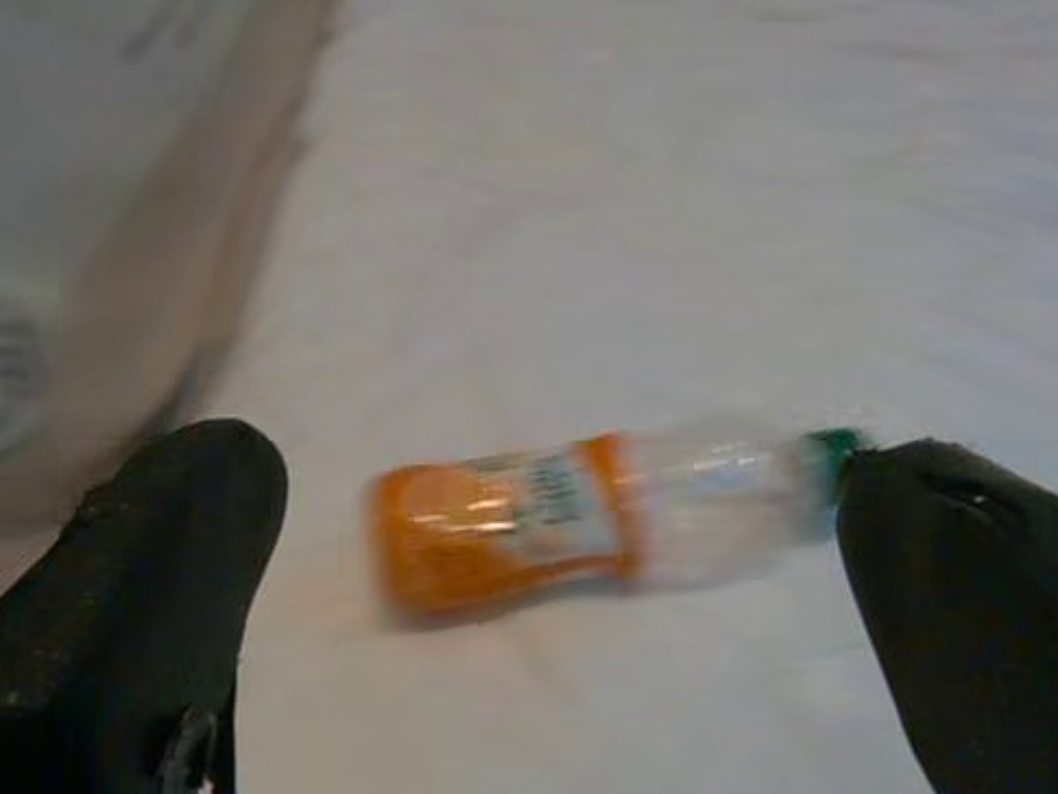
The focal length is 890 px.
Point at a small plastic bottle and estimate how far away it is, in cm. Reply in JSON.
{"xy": [600, 515], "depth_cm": 31.6}
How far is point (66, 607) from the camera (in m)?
0.064
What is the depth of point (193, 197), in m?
0.556
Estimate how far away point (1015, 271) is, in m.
0.451
